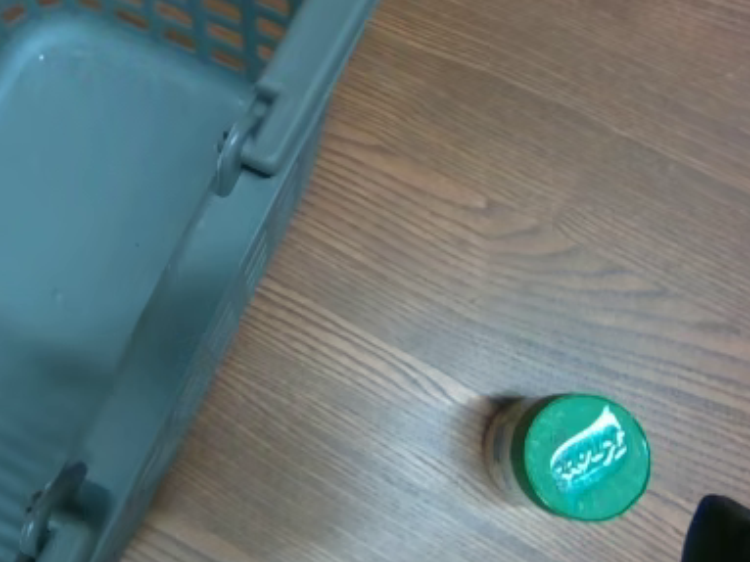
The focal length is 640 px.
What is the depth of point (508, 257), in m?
0.43
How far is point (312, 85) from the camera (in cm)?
15.3
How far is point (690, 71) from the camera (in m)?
0.45
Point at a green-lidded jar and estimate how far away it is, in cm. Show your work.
Location: (564, 439)
Edge pixels: (566, 394), (566, 515)
Size in pixels = 515 − 394 = 121 px
True size ≈ 6.1 cm
Distance = focal length × true size ÷ size in pixels = 640 × 6.1 ÷ 121 = 32.3 cm
